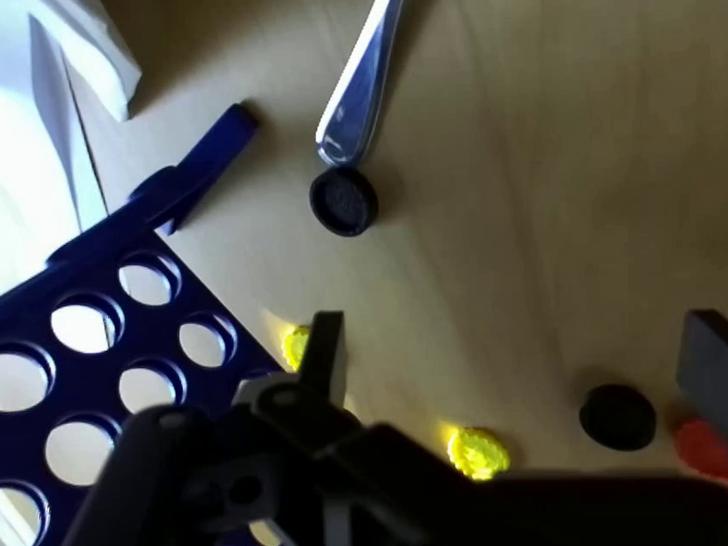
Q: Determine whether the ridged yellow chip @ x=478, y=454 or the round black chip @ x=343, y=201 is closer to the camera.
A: The round black chip.
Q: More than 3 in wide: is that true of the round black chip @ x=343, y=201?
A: No.
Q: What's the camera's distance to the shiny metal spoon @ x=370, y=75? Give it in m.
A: 0.238 m.
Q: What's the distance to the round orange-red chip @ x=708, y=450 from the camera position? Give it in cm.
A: 25.5 cm.
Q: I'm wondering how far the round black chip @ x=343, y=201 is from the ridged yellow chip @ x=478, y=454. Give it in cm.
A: 14.9 cm.
